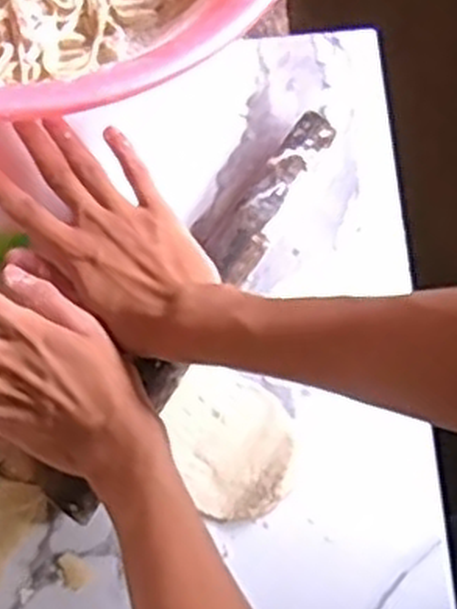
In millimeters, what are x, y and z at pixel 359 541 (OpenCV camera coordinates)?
(82, 151, 589)

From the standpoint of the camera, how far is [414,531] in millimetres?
591

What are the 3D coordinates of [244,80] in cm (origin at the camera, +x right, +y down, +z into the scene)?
(1.1, -16.1, 62.4)

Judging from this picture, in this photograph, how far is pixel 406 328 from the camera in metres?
0.412

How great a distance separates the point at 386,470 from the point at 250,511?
93 millimetres

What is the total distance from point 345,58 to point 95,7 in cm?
18.2

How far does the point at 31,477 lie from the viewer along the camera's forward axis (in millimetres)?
546

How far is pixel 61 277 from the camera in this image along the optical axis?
54.3 centimetres

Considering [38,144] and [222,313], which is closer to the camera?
[222,313]

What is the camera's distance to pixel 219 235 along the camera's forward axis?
0.571m

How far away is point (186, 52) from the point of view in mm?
496

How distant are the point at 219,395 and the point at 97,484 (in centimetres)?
12.6

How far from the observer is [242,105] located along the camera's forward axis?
2.033 ft

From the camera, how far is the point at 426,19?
59.50 inches

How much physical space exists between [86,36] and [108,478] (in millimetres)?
310

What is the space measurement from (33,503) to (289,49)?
1.189 feet

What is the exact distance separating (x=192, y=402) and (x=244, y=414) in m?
0.035

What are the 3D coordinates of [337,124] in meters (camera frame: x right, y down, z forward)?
(0.076, -0.128, 0.623)

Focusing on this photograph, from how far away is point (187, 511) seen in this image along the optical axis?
439 millimetres
